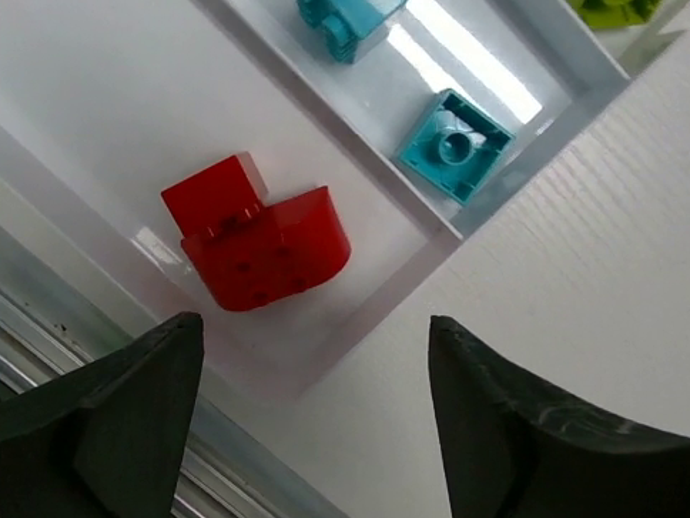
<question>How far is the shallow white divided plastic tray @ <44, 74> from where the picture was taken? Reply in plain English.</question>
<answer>Measured from the camera, the shallow white divided plastic tray @ <44, 74> is 22.1 cm away.</answer>
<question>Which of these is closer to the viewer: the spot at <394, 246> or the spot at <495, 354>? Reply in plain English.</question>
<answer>The spot at <394, 246> and the spot at <495, 354> differ in depth, and the closer of them is the spot at <495, 354>.</answer>
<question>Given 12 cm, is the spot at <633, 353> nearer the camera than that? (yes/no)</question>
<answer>no</answer>
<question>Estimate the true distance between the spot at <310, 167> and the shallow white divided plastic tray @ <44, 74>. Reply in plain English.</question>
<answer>The spot at <310, 167> and the shallow white divided plastic tray @ <44, 74> sit about 11.3 cm from each other.</answer>
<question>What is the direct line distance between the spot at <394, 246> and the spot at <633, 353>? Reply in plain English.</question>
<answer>The distance separating the spot at <394, 246> and the spot at <633, 353> is roughly 12.2 cm.</answer>
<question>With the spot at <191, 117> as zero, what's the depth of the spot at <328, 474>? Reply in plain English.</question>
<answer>Compared with the spot at <191, 117>, the spot at <328, 474> is farther from the lens by 4.0 cm.</answer>
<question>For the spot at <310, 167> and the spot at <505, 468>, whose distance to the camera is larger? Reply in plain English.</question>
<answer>Between the spot at <505, 468> and the spot at <310, 167>, the one that lies farther from the camera is the spot at <310, 167>.</answer>
